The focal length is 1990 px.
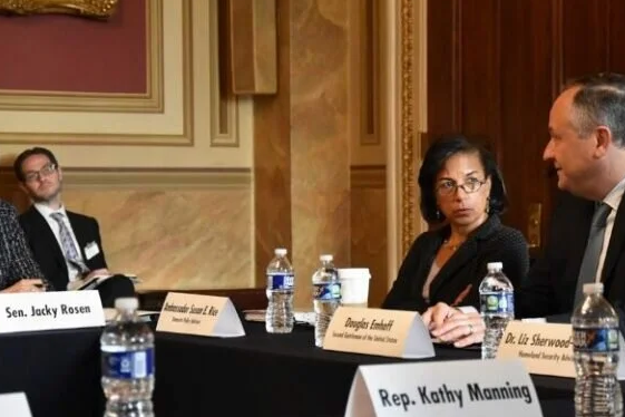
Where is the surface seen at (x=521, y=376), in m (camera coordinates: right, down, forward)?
(0.32, 0.25, 3.01)

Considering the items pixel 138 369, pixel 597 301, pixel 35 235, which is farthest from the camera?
pixel 35 235

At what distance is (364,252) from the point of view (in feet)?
33.6

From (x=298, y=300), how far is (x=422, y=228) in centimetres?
97

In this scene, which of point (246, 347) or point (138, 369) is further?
point (246, 347)

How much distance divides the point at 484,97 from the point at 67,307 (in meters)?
4.19

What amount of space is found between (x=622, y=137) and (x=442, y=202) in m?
1.04

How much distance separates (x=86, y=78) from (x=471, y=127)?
201 cm

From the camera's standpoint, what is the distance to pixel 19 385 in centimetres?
499

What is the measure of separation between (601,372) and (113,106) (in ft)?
23.1

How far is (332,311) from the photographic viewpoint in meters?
4.95

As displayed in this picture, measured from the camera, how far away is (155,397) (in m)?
5.04

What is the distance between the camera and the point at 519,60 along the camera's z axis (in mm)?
8781

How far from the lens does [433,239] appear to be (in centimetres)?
603

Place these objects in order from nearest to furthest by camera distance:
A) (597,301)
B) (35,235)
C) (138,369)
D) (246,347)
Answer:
(138,369)
(597,301)
(246,347)
(35,235)

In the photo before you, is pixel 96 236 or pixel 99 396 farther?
pixel 96 236

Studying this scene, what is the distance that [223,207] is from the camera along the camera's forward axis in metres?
10.5

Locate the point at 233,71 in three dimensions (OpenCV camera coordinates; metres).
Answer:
(-0.41, -0.70, 10.21)

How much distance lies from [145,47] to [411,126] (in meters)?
1.46

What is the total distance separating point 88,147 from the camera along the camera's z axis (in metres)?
9.91

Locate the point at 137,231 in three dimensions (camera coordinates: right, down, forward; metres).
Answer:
(-0.89, 0.12, 10.15)

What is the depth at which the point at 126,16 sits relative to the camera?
1009cm
